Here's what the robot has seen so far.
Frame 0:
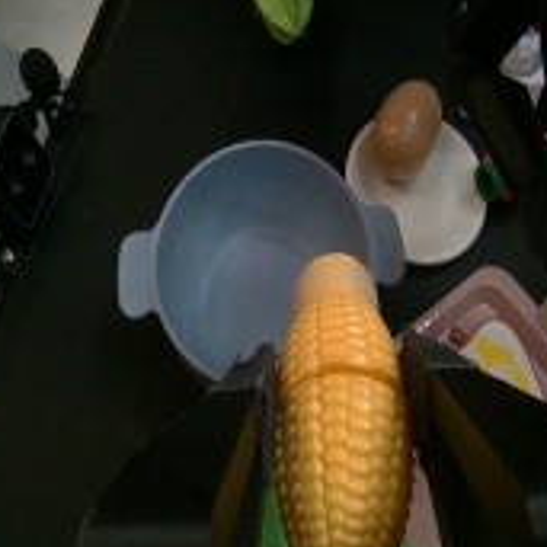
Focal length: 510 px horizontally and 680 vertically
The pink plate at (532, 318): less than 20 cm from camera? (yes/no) no
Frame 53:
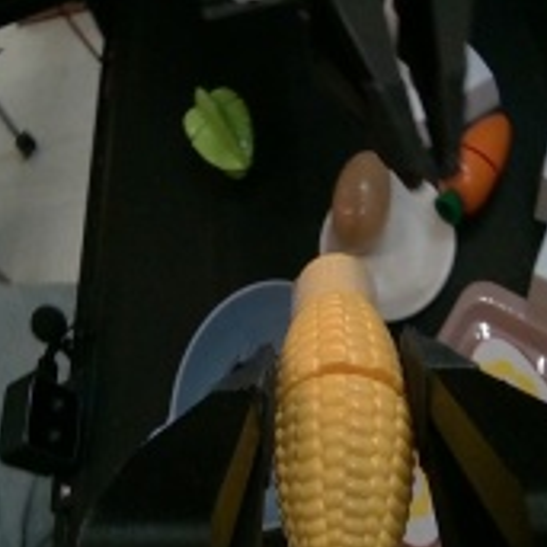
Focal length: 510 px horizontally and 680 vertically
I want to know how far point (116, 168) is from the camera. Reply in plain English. Point (116, 168) sits about 50.5 cm away.
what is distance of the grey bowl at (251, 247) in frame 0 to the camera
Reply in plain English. 32.9 cm, roughly.
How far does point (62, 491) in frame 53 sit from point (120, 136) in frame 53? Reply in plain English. That's roughly 26.6 cm.
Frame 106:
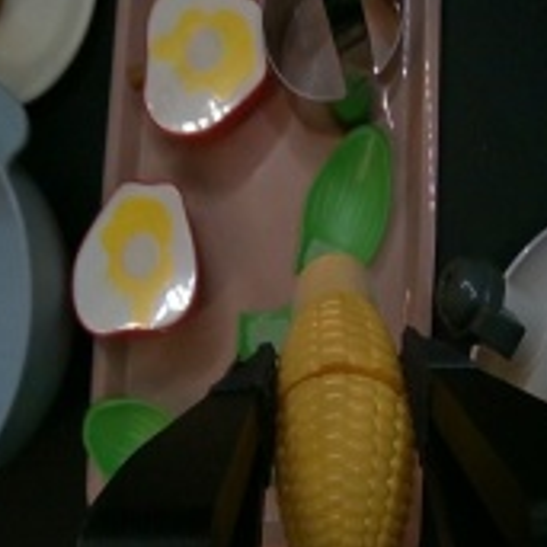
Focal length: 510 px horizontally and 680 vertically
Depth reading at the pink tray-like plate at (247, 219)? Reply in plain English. 24.3 cm from the camera.
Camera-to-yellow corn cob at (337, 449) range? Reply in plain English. Its depth is about 11.0 cm.
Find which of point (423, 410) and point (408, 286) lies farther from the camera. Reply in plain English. That's point (408, 286).
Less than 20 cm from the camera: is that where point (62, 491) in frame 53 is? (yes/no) no
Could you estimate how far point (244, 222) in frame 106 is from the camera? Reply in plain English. 24.3 cm.
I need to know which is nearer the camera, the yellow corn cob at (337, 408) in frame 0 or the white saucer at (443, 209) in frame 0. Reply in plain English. I'd say the yellow corn cob.
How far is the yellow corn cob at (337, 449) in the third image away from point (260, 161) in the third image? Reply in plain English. 15.2 cm or so.
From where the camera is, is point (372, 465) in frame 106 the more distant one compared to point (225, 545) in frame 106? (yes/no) yes
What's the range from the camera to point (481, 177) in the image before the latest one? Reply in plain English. About 34.2 cm from the camera.
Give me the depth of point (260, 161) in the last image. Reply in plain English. Looks like 24.4 cm.
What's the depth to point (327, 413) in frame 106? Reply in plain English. It's roughly 11.4 cm from the lens.
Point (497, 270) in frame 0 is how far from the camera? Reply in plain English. 31.1 cm or so.
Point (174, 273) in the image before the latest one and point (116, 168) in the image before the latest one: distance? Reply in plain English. Estimated: 12.9 cm.
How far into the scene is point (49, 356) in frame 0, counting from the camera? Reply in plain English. Its depth is about 31.4 cm.
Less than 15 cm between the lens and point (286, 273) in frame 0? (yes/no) no
